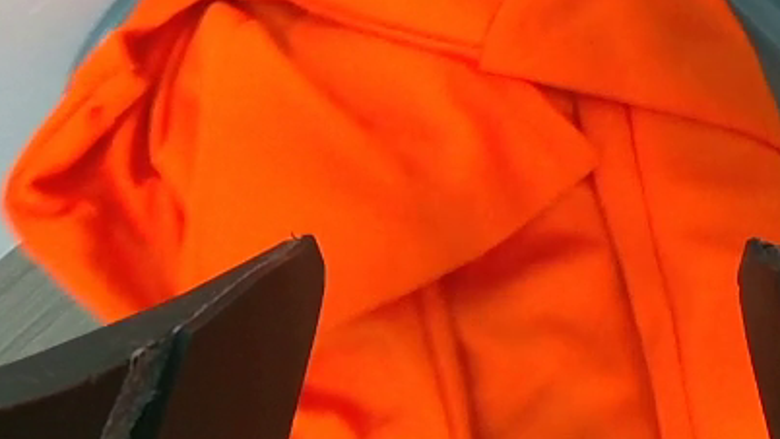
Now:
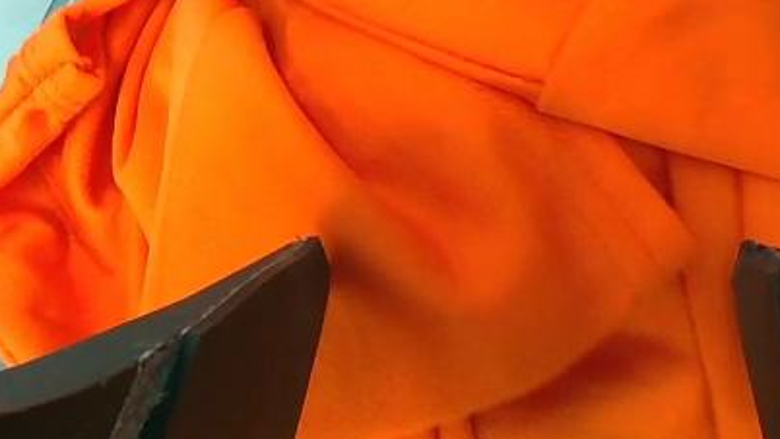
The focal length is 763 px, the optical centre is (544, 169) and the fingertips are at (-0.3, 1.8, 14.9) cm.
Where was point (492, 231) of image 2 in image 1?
[450, 151]
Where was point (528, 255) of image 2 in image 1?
[477, 166]
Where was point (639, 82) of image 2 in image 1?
[550, 45]
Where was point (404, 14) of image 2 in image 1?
[380, 8]
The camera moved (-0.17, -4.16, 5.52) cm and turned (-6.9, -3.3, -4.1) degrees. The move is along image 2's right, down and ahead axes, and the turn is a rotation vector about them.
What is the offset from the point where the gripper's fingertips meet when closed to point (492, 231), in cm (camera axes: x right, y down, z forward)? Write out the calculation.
Match in image 1: (450, 151)
Lens distortion: small
Without the rotation = (450, 151) rotated by (6.9, 3.3, 4.1) degrees = (498, 54)
Parallax in y = 54 − 231 = -177 px
Pixels from centre = 54 − 169 = -115 px
Depth = (focal length × move down − pixels from centre × move ahead) / parallax = (763 × (-4.16) − (-115) × 5.52) / (-177) = (-3174.08 − (-634.8)) / (-177) = -2539.28 / (-177) = 14.3 cm
Right of the camera = (x − centre x) × depth / focal length = (492 − 544) × 14.3 / 763 = -1.0 cm
Down from the camera = (y − centre y) × depth / focal length = (231 − 169) × 14.3 / 763 = 1.2 cm
From the fingertips = (right, down, depth) − fingertips = (-1.0, 1.2, 14.3) − (-0.3, 1.8, 14.9) = (-0.7, -0.6, -0.6) cm
Between the fingers? yes
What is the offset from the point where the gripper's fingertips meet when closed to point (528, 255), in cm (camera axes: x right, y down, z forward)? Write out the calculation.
Match in image 1: (477, 166)
Lens distortion: small
Without the rotation = (477, 166) rotated by (6.9, 3.3, 4.1) degrees = (524, 71)
Parallax in y = 71 − 255 = -184 px
Pixels from centre = 71 − 169 = -98 px
Depth = (focal length × move down − pixels from centre × move ahead) / parallax = (763 × (-4.16) − (-98) × 5.52) / (-184) = (-3174.08 − (-540.96)) / (-184) = -2633.12 / (-184) = 14.3 cm
Right of the camera = (x − centre x) × depth / focal length = (528 − 544) × 14.3 / 763 = -0.3 cm
Down from the camera = (y − centre y) × depth / focal length = (255 − 169) × 14.3 / 763 = 1.6 cm
From the fingertips = (right, down, depth) − fingertips = (-0.3, 1.6, 14.3) − (-0.3, 1.8, 14.9) = (0.0, -0.2, -0.6) cm
Between the fingers? yes
